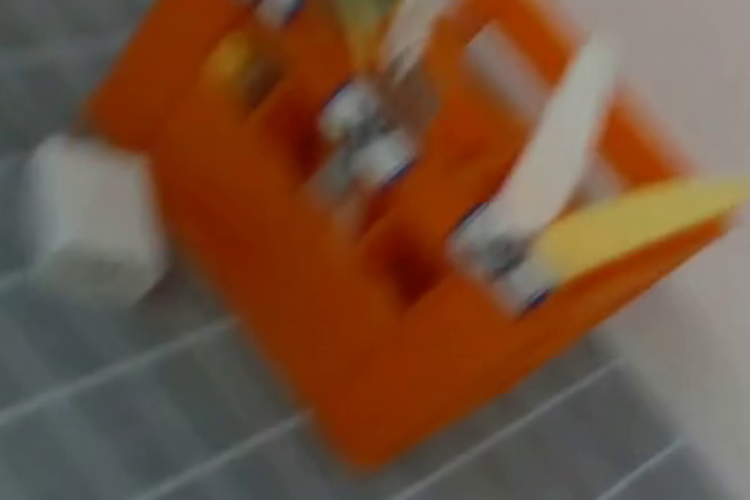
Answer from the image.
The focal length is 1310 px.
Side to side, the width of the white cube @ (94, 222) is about 5.0cm.
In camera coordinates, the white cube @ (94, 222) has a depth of 49.5cm.
